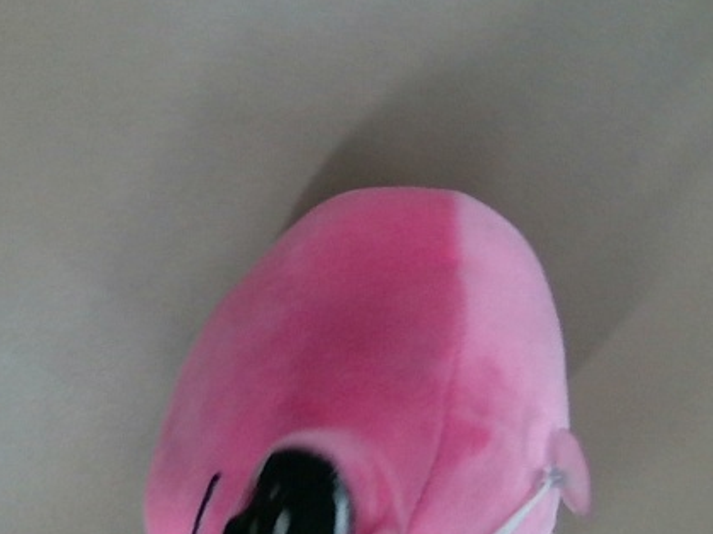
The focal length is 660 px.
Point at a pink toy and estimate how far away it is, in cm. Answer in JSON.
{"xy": [373, 397], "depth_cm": 16.9}
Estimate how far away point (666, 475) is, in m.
0.347
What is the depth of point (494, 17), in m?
0.246
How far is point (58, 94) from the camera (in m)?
0.259
